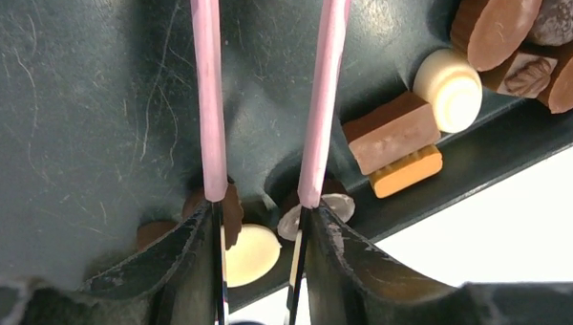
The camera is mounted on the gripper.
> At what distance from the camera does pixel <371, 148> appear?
17.1 centimetres
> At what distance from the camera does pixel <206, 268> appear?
10.1 centimetres
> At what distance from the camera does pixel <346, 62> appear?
16.1 centimetres
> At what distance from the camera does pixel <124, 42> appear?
13.7 centimetres
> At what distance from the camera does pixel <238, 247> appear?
19.3 centimetres
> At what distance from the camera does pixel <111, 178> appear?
17.0 centimetres
